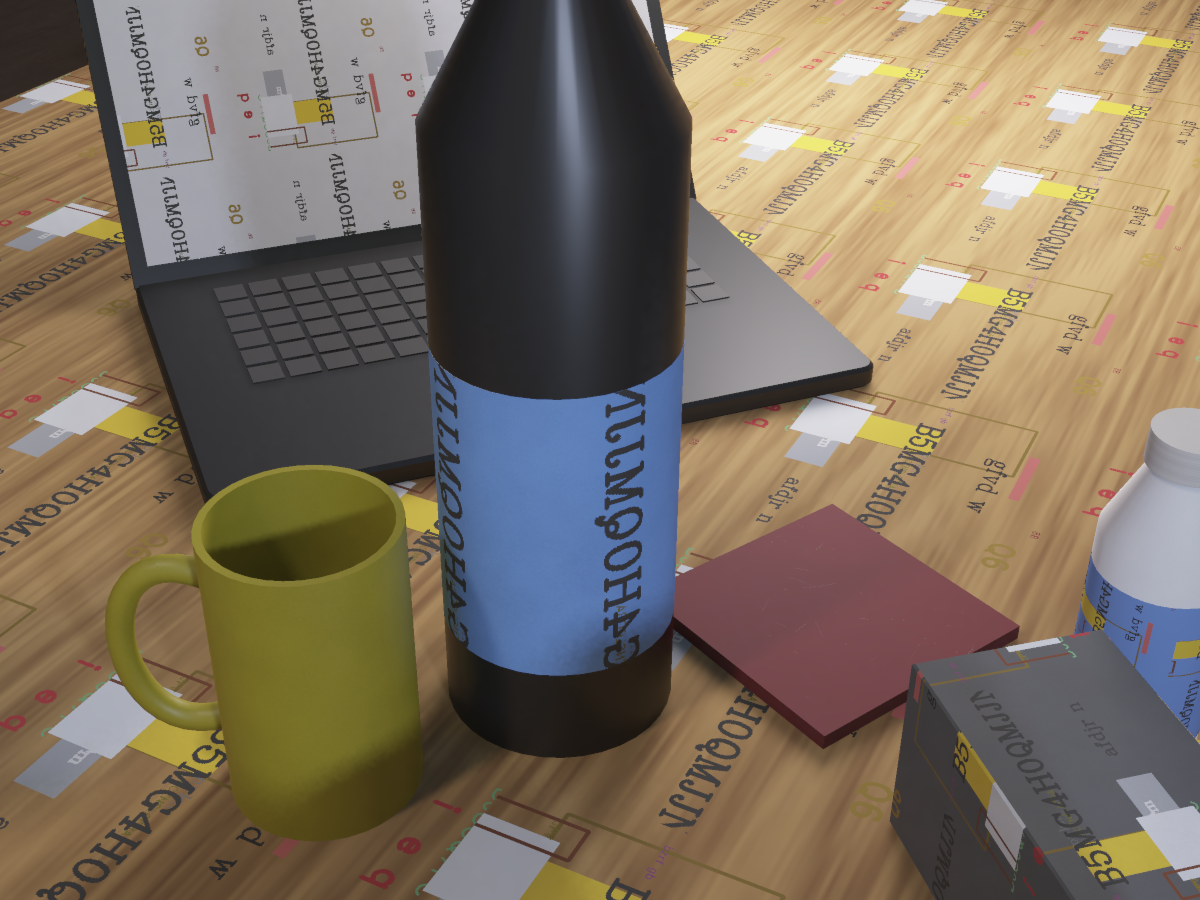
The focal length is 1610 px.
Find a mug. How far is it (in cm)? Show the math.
Position in the image: (296, 648)
Edges: (248, 477), (274, 834)
Size in the image = √((274 - 248)² + (834 - 477)²) = 358 px
Actual size ≈ 12.6 cm
Distance from the camera = focal length × actual size / size in the image = 1610 × 12.6 / 358 = 56.7 cm
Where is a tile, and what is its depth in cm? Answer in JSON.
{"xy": [829, 621], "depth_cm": 65.8}
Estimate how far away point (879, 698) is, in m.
0.618
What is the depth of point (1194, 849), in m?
0.464
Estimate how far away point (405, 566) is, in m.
0.538
